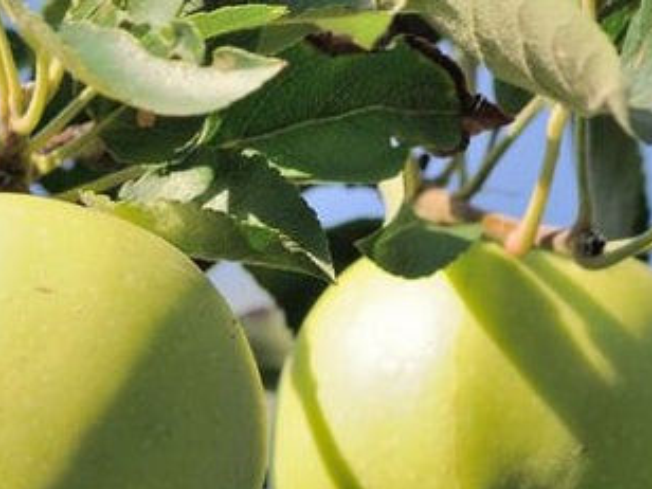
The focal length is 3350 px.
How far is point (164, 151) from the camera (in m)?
0.492
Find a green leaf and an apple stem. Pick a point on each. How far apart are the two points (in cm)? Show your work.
Green leaf: pixel (348, 115), depth ≈ 49.0 cm
Apple stem: pixel (540, 187), depth ≈ 53.2 cm
Difference across the image ≈ 3.4 cm
Depth difference = 53.2 − 49.0 = 4.2 cm
Straight-line distance = √(difference across the image² + depth difference²) = √(3.4² + 4.2²) = 5.4 cm
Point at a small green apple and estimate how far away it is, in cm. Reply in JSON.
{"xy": [3, 462], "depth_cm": 43.6}
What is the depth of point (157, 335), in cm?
44.8
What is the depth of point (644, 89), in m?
0.443
